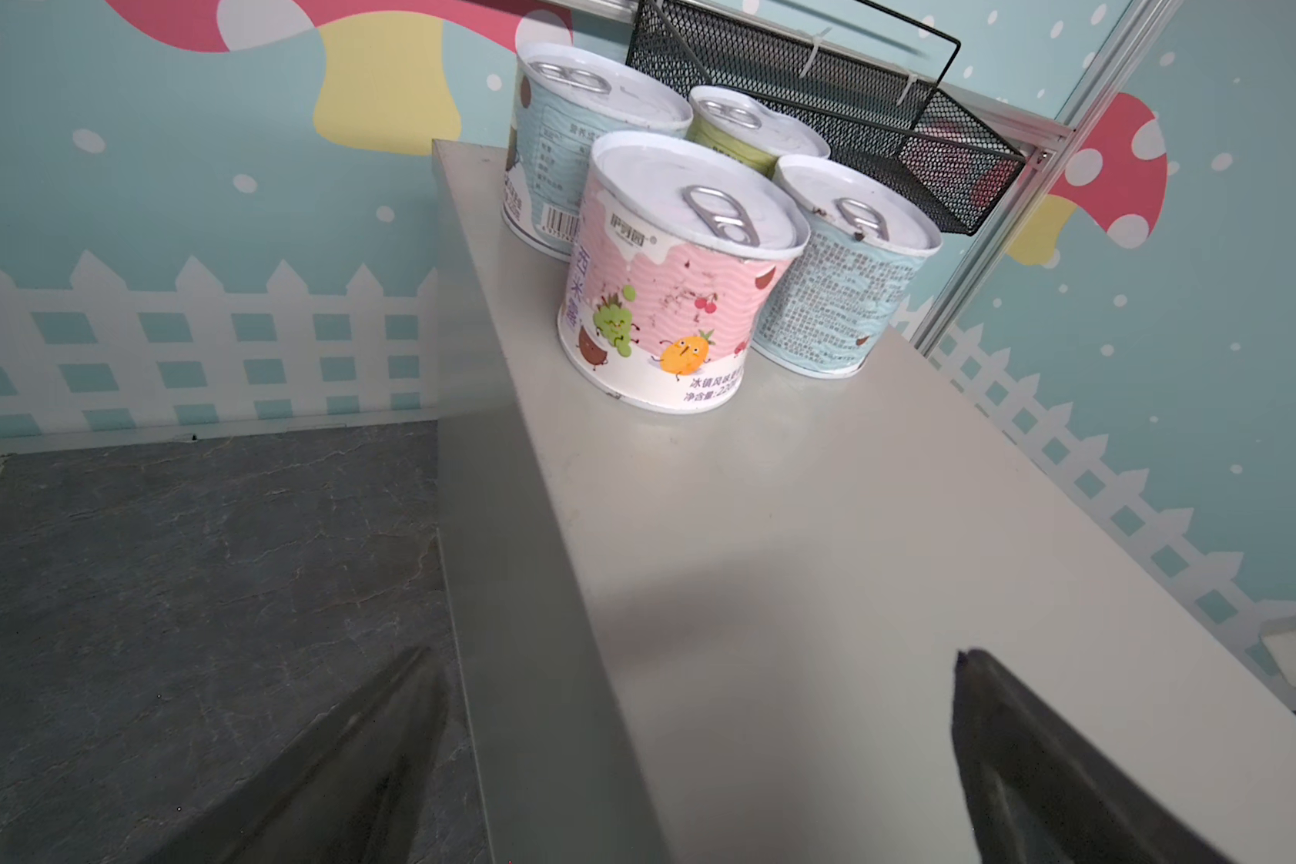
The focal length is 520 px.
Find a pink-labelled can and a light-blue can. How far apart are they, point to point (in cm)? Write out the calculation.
Pink-labelled can: at (692, 236), depth ≈ 14.1 cm
Light-blue can: at (584, 98), depth ≈ 19.1 cm
Gap in the image plane ≈ 7.3 cm
Depth gap = 19.1 - 14.1 = 5.0 cm
Distance = √(gap in the image plane² + depth gap²) = √(7.3² + 5.0²) = 8.8 cm
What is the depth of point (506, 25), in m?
0.421
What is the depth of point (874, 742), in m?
0.120
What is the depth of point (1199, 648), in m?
0.179
